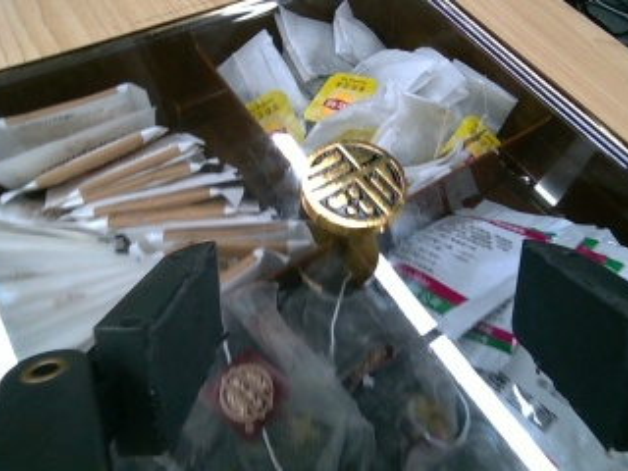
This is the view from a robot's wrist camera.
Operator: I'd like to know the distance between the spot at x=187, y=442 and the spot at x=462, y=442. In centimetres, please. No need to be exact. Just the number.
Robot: 8
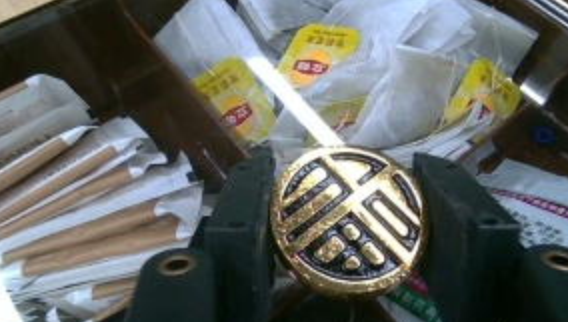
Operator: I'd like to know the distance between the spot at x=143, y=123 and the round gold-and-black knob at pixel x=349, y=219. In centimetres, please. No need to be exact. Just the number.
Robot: 13
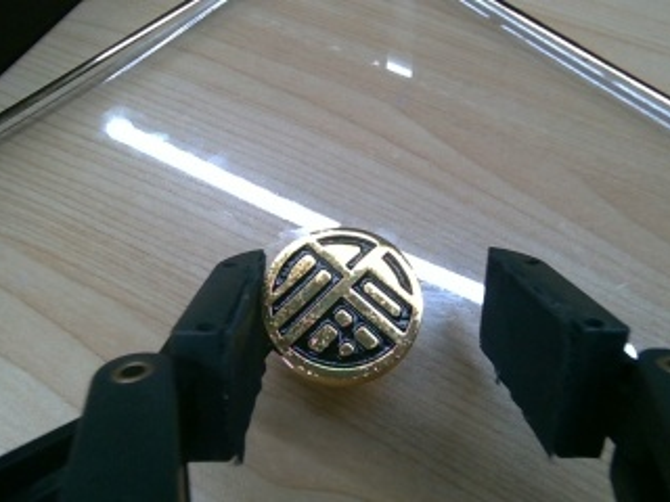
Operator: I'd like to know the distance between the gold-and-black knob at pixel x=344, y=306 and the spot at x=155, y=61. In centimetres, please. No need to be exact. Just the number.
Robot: 13
